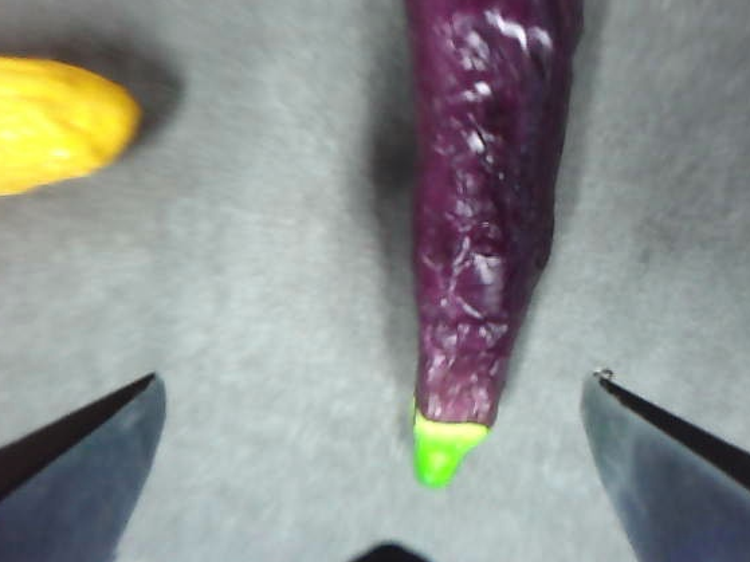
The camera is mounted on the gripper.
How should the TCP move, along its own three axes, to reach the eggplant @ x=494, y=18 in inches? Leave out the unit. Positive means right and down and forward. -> +1.0, -3.0, +1.0
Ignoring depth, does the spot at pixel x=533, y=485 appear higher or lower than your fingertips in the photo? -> lower
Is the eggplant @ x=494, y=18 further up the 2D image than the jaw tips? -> yes
